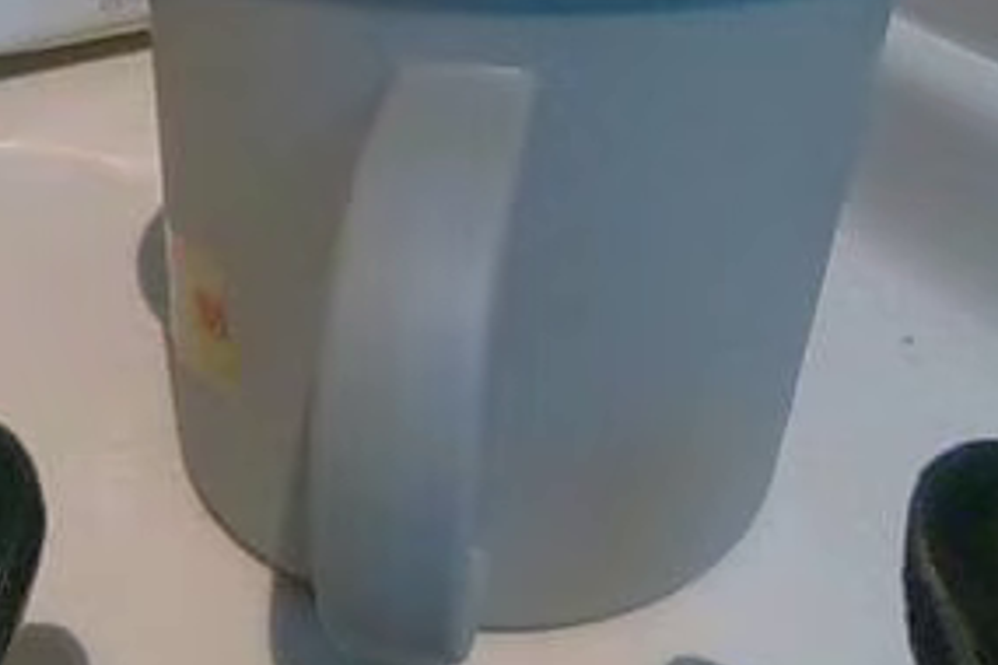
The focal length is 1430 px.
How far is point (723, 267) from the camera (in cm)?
13.3
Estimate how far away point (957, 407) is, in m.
0.187
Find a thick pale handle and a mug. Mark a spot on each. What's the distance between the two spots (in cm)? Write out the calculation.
Thick pale handle: at (397, 432), depth ~ 10.0 cm
Mug: at (523, 22), depth ~ 11.2 cm
Gap in the image plane ~ 3.3 cm
Depth gap = 11.2 - 10.0 = 1.2 cm
Straight-line distance = sqrt(gap in the image plane**2 + depth gap**2) = sqrt(3.3**2 + 1.2**2) = 3.5 cm
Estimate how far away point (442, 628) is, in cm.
11.0
